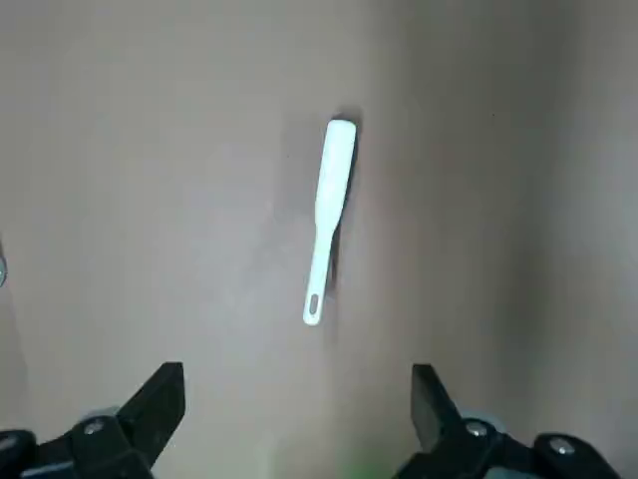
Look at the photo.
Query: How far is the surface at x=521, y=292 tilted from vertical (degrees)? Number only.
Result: 90
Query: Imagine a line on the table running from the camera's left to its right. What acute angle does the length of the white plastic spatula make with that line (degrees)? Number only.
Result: 81
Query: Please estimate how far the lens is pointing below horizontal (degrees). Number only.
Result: 80
